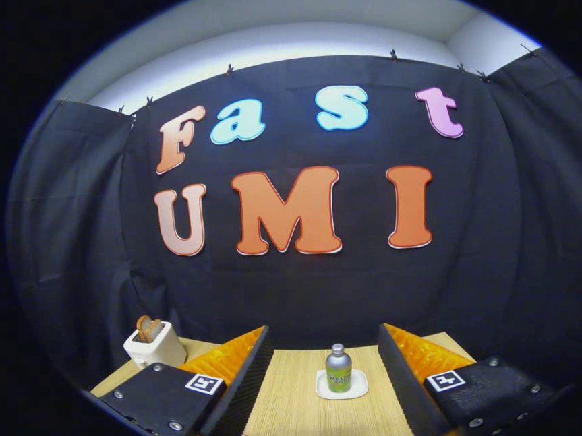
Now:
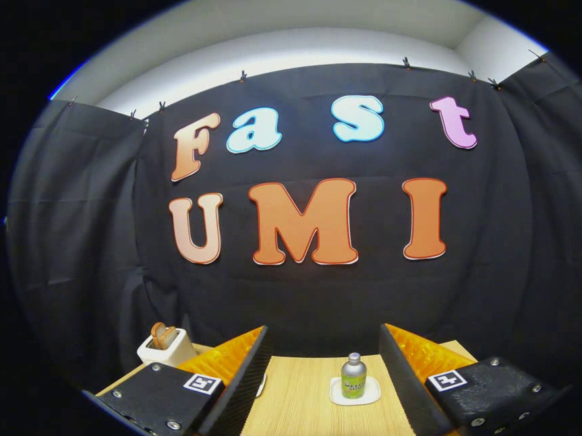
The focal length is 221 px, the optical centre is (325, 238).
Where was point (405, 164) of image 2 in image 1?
[389, 152]
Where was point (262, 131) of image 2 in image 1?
[245, 121]
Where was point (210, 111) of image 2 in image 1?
[195, 104]
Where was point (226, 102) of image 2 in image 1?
[211, 95]
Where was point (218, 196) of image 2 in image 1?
[202, 187]
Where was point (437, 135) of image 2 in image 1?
[422, 124]
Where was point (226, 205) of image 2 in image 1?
[210, 196]
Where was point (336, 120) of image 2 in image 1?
[319, 110]
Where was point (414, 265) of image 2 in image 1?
[399, 254]
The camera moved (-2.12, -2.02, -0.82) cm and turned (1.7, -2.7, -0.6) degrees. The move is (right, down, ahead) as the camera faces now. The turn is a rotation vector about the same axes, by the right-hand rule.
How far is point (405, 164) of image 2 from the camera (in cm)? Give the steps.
In image 1: (389, 152)
Lens distortion: too large to triangulate
Depth ≈ 67.7 cm
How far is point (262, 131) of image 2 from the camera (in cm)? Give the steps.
In image 1: (245, 121)
Lens distortion: too large to triangulate
Depth ≈ 70.9 cm
